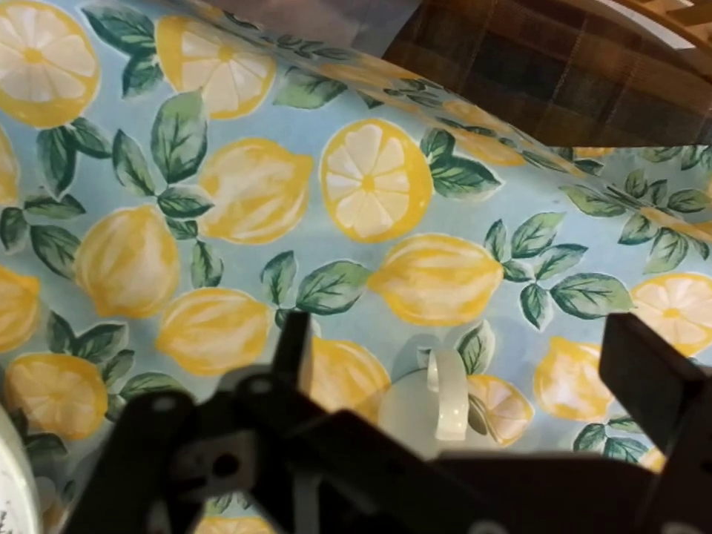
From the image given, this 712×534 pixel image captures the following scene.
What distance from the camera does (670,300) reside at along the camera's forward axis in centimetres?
37.5

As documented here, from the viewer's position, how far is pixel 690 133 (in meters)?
0.630

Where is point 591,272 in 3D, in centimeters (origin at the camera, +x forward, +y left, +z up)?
(37.0, -16.0, -0.4)

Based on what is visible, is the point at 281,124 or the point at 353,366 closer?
the point at 281,124

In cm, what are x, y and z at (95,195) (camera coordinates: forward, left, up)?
(36.3, 17.3, 4.8)

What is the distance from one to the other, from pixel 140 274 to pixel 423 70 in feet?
1.301

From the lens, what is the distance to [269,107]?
341 millimetres

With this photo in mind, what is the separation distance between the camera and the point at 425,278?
1.232 feet

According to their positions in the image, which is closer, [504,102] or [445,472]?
[445,472]

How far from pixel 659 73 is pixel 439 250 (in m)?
0.426

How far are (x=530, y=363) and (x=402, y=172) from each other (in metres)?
0.169

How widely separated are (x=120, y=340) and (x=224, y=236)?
0.115 meters

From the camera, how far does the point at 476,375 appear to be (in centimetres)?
40.1

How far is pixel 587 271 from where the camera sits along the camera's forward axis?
1.214 feet

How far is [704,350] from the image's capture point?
0.389 m

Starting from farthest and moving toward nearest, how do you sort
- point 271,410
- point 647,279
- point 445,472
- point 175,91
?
point 647,279 > point 175,91 > point 271,410 > point 445,472

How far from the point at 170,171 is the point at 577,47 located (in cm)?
47.7

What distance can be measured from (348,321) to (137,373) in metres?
0.165

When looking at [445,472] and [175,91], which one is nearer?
[445,472]

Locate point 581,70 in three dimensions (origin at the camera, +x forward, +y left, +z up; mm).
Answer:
(610, -253, 220)

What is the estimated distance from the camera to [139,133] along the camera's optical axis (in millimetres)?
349

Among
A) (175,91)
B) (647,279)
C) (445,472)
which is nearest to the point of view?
(445,472)

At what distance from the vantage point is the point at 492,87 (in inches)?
24.30
